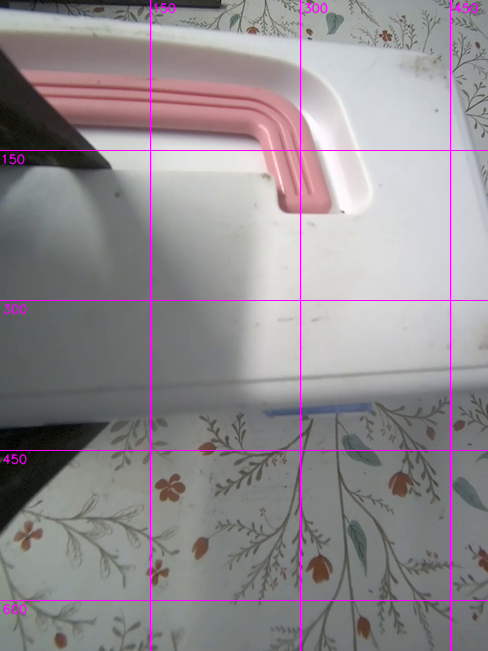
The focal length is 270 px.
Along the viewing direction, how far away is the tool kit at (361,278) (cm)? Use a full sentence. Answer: In camera coordinates, the tool kit at (361,278) has a depth of 8.3cm.
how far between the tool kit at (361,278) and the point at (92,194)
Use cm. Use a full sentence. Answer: Measured in 3D, the distance from the tool kit at (361,278) to the point at (92,194) is 8.1cm.
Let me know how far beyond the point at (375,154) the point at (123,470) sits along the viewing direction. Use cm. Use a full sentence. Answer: The distance from the camera to the point at (123,470) minus the distance to the point at (375,154) comes out to 10.0cm.
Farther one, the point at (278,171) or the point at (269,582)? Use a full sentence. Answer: Out of the point at (278,171) and the point at (269,582), the one further from the camera is the point at (269,582).
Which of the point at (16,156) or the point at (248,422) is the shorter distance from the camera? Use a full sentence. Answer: Weighing the point at (16,156) against the point at (248,422) for camera distance, the nearer is the point at (16,156).
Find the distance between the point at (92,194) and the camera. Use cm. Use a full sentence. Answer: The camera sees the point at (92,194) at a depth of 7.9cm.
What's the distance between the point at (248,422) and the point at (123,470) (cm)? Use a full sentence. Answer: In the real scene, the point at (248,422) and the point at (123,470) are separated by 8.1cm, point to point.
